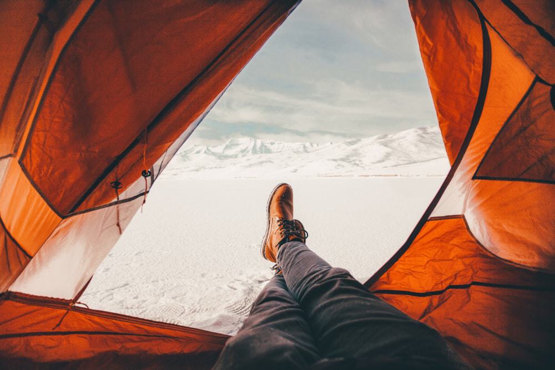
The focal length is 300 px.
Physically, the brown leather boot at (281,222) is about 29 cm in length.
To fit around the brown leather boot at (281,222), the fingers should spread 13 cm.
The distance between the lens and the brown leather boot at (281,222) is 108 cm.
